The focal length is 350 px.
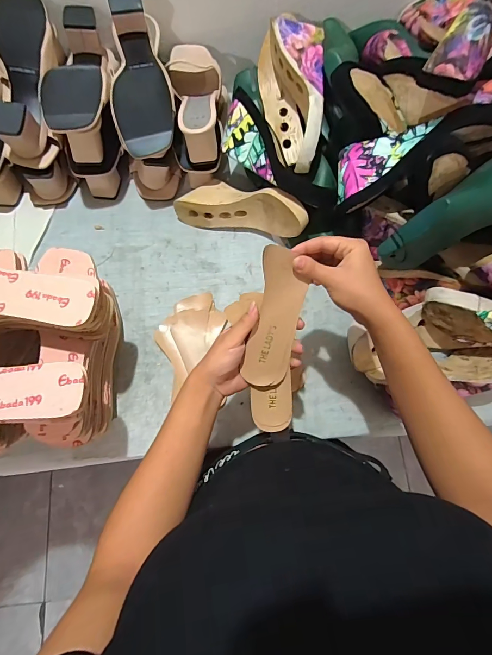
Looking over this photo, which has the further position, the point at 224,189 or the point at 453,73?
the point at 224,189

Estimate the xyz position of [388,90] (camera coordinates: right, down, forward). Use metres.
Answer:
(0.207, -0.344, 0.515)

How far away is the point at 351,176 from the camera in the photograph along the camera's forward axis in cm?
47.0

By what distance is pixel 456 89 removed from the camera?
414 mm

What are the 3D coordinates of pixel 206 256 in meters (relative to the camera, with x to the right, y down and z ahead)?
(-0.070, -0.126, 0.623)

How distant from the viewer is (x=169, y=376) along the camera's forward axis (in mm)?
558

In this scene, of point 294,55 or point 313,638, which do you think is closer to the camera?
point 313,638

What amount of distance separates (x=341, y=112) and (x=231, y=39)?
302 mm

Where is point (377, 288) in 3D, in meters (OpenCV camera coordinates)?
(0.133, -0.040, 0.359)

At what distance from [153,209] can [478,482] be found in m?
0.61

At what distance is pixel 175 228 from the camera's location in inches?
25.19

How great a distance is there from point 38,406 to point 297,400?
0.35m

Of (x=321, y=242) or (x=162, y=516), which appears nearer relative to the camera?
(x=162, y=516)

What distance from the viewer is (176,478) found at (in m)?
0.36

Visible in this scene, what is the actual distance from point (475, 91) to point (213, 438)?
600 mm

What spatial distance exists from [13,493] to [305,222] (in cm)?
130.1

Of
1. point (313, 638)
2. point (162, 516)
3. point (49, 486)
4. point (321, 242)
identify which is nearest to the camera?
point (313, 638)

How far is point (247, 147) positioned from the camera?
56.2 centimetres

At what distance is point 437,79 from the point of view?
0.42 m

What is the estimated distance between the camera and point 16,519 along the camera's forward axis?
1.18 m

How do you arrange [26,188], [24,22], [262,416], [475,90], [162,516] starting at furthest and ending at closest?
1. [26,188]
2. [24,22]
3. [475,90]
4. [262,416]
5. [162,516]

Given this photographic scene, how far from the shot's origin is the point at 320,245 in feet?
1.25

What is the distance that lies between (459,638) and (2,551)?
4.822 ft
